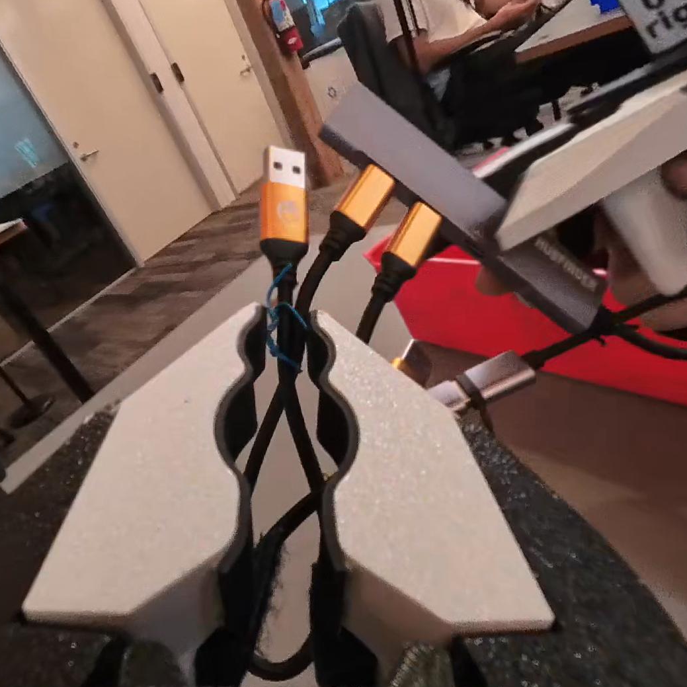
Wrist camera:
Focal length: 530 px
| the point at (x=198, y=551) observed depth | 2.7 in |
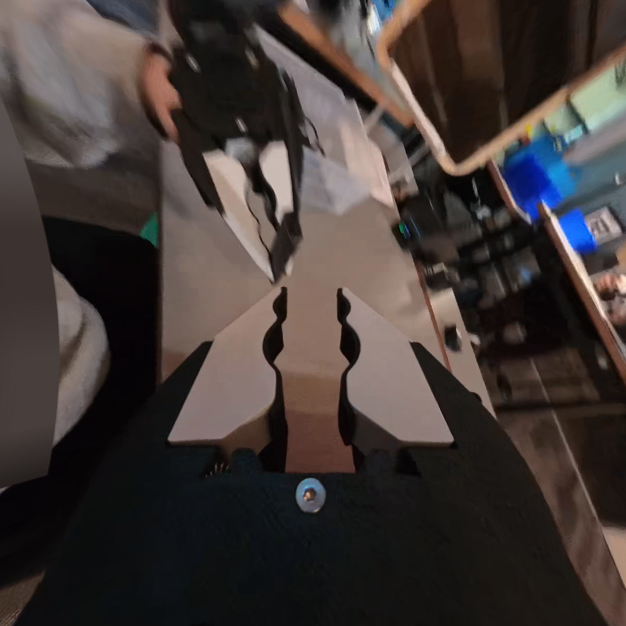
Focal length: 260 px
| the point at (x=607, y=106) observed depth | 112.0 in |
